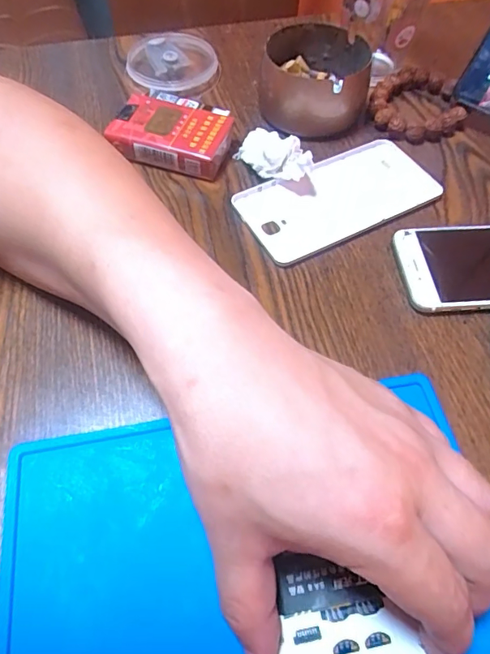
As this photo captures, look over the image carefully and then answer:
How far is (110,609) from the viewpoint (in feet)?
0.67

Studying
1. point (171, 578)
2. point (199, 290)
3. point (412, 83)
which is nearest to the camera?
point (199, 290)

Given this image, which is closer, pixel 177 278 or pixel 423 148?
pixel 177 278

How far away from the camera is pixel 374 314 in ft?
0.94

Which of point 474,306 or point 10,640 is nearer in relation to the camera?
point 10,640

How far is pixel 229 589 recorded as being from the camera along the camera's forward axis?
0.18m

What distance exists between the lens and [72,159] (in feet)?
0.75

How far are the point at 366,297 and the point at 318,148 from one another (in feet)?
0.49

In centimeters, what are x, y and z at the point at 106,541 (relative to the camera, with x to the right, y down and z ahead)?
(-6.5, 10.1, 21.7)

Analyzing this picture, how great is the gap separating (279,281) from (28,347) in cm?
15.9

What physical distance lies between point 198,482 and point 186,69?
375mm

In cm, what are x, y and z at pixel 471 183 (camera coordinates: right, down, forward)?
(17.2, -10.9, 34.8)

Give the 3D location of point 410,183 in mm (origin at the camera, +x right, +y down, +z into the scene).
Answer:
(126, -110, 351)

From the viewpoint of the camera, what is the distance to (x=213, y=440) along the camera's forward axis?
16.6 centimetres

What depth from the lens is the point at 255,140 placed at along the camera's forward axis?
1.147ft

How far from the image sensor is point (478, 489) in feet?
0.60

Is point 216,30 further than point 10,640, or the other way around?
point 216,30

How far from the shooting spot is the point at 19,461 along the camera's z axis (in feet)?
0.77

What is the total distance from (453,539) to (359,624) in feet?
0.20

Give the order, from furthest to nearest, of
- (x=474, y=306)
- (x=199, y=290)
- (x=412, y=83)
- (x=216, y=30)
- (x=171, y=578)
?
1. (x=216, y=30)
2. (x=412, y=83)
3. (x=474, y=306)
4. (x=171, y=578)
5. (x=199, y=290)

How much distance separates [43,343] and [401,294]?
22.4 centimetres

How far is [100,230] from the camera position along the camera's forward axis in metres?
0.20

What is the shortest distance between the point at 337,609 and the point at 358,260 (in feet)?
0.67
